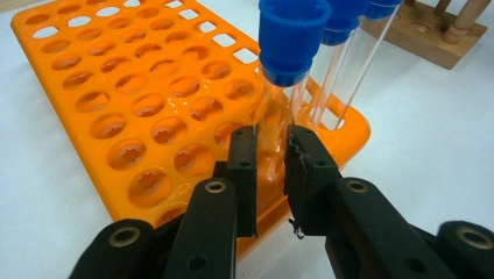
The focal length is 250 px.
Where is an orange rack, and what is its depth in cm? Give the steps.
Location: (145, 65)
Edge pixels: (67, 130), (247, 36)
Apparent size = sqrt((247 - 67)^2 + (130 - 36)^2) = 203 px
Actual size ≈ 12.2 cm
Distance from the camera = focal length * actual size / apparent size = 250 * 12.2 / 203 = 15.0 cm
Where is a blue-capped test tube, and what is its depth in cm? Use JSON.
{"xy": [294, 19], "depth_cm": 5.1}
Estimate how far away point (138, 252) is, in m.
0.05
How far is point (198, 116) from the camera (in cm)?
13.5
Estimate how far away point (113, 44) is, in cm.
17.1
